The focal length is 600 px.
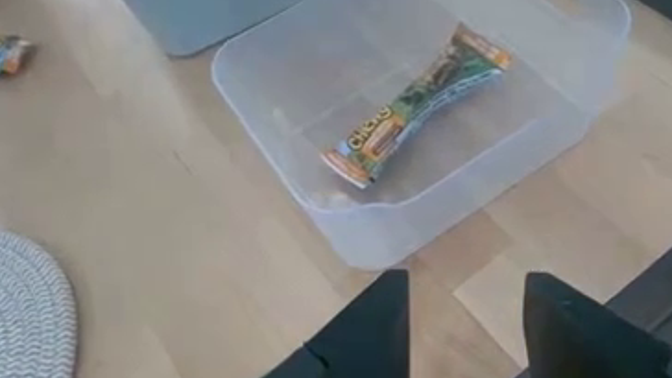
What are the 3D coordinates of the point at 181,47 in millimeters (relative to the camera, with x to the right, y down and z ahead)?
(-109, -102, 452)

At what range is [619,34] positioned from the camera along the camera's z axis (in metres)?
0.307

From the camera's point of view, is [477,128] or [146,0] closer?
[477,128]

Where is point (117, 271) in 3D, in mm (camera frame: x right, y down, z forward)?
(-130, 50, 374)

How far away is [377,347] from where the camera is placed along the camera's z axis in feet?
0.256

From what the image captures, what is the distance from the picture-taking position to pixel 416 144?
1.231 ft

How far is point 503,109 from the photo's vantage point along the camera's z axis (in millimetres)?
376

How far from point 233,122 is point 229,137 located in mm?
13

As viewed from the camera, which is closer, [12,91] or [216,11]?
[216,11]

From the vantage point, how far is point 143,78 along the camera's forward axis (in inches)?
18.39

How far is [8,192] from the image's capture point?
430mm

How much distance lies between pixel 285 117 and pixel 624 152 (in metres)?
0.219

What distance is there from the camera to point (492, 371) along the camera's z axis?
0.946ft

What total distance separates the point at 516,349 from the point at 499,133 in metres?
0.139

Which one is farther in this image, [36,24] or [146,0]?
[36,24]

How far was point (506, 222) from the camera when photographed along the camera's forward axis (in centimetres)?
33.3

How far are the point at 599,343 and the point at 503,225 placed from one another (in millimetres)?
265

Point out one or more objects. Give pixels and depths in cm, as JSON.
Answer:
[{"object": "tan-green bar", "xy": [416, 102], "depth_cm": 36.1}]
